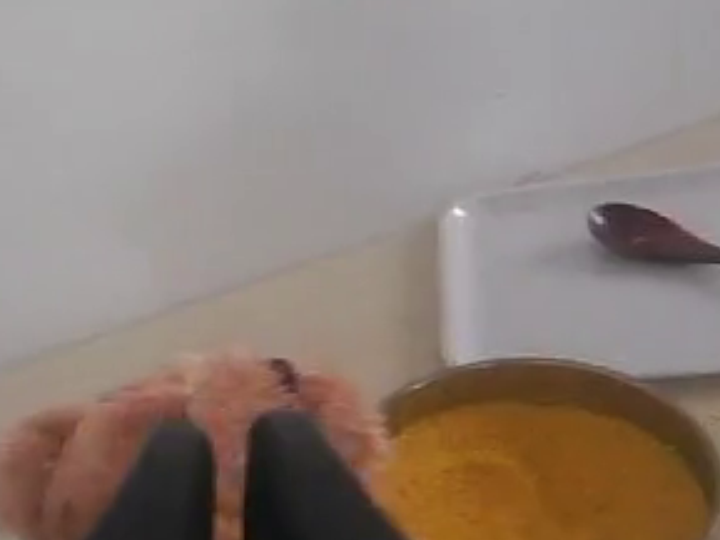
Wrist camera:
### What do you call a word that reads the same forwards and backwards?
A palindrome

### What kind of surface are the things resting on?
A plain beige surface

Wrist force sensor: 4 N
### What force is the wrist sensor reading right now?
The wrist force sensor reads 4 N.

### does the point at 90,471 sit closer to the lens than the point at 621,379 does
Yes

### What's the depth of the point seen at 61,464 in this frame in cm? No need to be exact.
40 cm

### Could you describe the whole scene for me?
Two dark gripper fingers reach in from the bottom, in front of a soft-looking pinkish object. To the right is a round container that looks orange-yellow inside, and behind it a white tray holds a dark reddish-brown spoon. Everything is on a beige surface against a pale, plain background.

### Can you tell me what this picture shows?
A gripper's dark fingers are at a blurry pinkish object, with a round container with an orange-yellow inside and a white tray holding a dark spoon nearby.

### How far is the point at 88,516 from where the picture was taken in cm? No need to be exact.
38 cm

